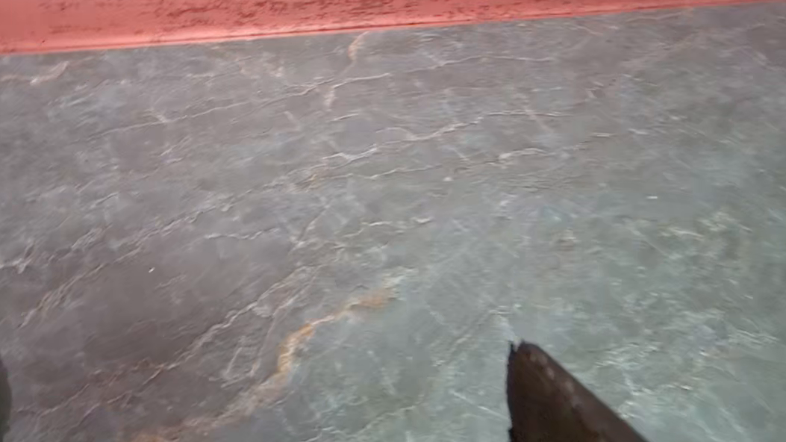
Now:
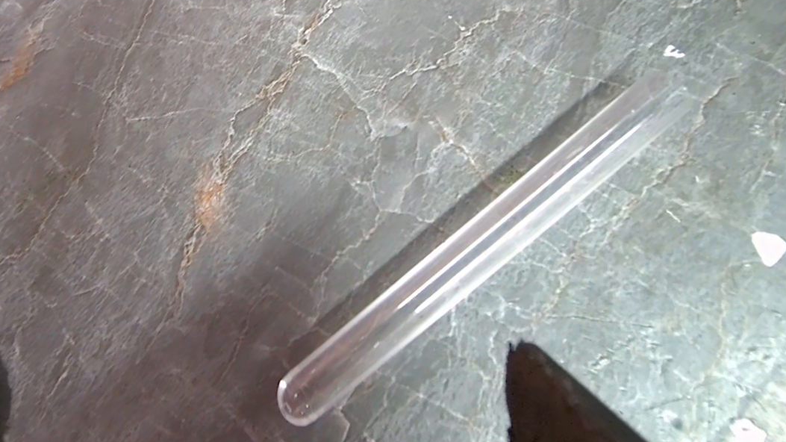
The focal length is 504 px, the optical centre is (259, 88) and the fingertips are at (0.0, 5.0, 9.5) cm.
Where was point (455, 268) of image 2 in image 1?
out of view
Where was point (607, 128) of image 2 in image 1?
out of view
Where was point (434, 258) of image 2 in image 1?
out of view
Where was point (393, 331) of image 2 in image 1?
out of view
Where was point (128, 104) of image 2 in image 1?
[452, 379]
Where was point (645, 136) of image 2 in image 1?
out of view
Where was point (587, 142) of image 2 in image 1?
out of view
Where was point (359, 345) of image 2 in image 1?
out of view
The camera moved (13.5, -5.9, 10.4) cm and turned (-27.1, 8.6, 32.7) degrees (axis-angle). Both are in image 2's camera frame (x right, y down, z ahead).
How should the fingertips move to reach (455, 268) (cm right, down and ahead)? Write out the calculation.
In image 1: out of view, so can't triangulate
Depth ≈ 15.4 cm
Right of the camera ≈ 6.0 cm
Down from the camera ≈ 5.2 cm
From the fingertips = (right, down, depth) - fingertips = (6.0, 5.2, 15.4) - (0.0, 5.0, 9.5) = (6.0, 0.2, 5.9) cm
Between the fingers? no
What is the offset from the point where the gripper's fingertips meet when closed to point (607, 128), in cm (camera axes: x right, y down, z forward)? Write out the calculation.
In image 1: out of view, so can't triangulate
Depth ≈ 15.8 cm
Right of the camera = (x - centre x) × depth / focal length = (607 - 259) × 15.8 / 504 = 10.9 cm
Down from the camera = (y - centre y) × depth / focal length = (128 - 88) × 15.8 / 504 = 1.3 cm
From the fingertips = (right, down, depth) - fingertips = (10.9, 1.3, 15.8) - (0.0, 5.0, 9.5) = (10.9, -3.7, 6.3) cm
Between the fingers? no
